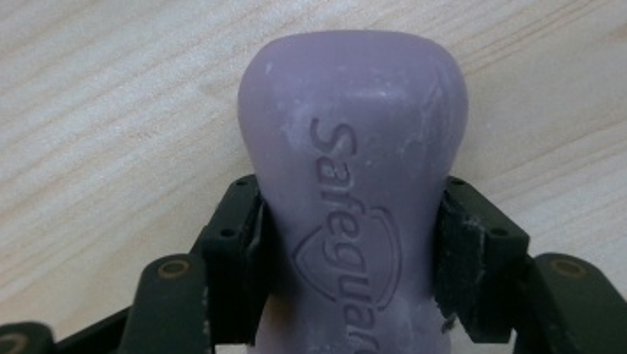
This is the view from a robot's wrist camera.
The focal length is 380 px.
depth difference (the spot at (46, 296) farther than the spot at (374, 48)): 4.1 cm.
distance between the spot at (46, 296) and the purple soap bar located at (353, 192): 10.5 cm.
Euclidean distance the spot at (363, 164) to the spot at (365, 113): 1.0 cm.
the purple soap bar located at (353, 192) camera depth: 7.6 cm.
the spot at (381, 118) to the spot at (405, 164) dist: 1.1 cm.
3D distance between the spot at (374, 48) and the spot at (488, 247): 4.4 cm.
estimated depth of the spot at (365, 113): 7.2 cm.
